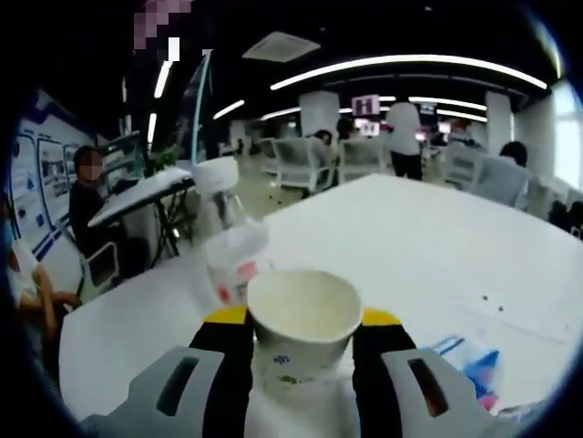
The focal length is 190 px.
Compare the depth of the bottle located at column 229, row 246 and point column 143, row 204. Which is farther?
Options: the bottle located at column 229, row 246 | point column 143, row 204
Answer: point column 143, row 204
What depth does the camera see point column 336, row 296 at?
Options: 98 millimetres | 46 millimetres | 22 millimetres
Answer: 98 millimetres
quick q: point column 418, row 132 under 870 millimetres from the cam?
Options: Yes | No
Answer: No
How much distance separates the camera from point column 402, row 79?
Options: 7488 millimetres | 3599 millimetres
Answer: 3599 millimetres
